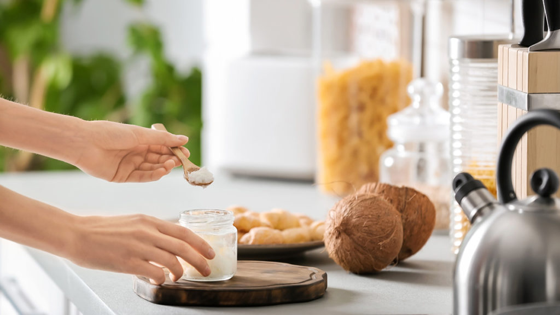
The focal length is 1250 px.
Query: how long is the glass storage jar with label @ (x=421, y=148) actually, not in the image
(in metres) Return JSON.
Result: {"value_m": 0.24}
Query: For the whole coconut @ (x=363, y=233), is its width over 0.04 meters? Return JSON.
Result: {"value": true}
Query: Estimate the glass storage jar with label @ (x=421, y=148)'s real width, not how big it looks in the image. (in metres) Return JSON.
Result: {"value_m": 0.11}
Query: Distance of the whole coconut @ (x=363, y=233) from the lens? (in metres) Return JSON.
Result: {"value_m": 1.55}
Query: What size is the glass jar @ (x=472, y=116) along its longest edge? (in metres) Return JSON.
Result: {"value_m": 0.29}
Query: Please tell me whether the glass storage jar with label @ (x=421, y=148) or the glass jar @ (x=472, y=116) is farther from the camera. Return JSON.
Result: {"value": "glass storage jar with label"}
